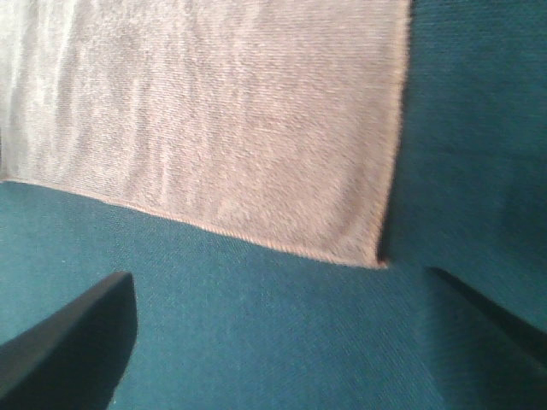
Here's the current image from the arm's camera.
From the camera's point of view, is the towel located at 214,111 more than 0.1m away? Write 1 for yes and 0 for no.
1
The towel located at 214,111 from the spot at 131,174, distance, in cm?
7.8cm
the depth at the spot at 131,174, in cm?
25.7cm
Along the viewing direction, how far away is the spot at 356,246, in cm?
18.1cm
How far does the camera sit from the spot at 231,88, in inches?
8.0in
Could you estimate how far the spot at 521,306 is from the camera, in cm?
15.0cm
